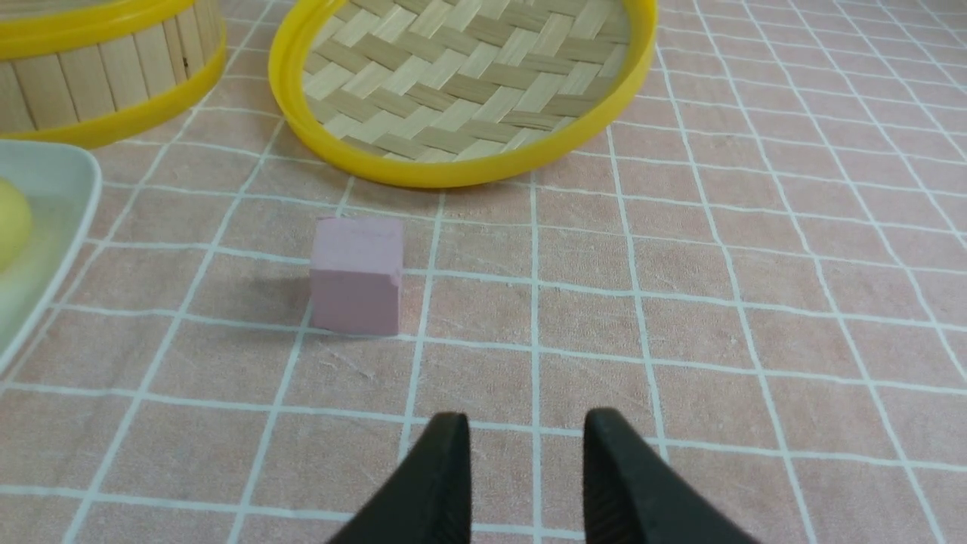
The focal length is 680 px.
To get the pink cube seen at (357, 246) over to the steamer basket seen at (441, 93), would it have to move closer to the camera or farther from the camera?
Farther
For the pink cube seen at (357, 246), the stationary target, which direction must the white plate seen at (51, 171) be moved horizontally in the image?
Right
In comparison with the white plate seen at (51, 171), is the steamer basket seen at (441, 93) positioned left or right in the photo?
Right
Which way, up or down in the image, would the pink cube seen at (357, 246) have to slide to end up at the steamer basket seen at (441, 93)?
Up
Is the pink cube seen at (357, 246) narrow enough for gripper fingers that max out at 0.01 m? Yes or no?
No
